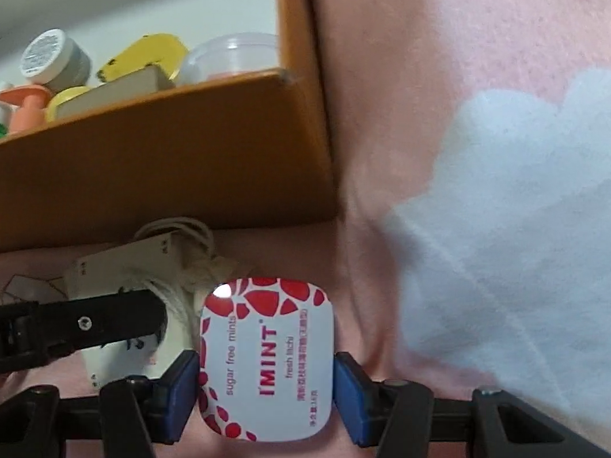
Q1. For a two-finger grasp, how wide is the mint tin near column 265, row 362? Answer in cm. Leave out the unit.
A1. 4.1

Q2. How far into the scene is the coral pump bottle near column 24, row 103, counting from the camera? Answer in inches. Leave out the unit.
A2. 9.3

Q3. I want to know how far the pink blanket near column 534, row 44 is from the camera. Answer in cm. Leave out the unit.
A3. 7.7

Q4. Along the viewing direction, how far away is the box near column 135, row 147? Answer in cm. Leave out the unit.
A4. 12.1

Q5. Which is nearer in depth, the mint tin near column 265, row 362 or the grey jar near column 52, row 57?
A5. mint tin

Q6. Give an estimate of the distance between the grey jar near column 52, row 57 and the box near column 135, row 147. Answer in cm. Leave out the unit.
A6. 17.5

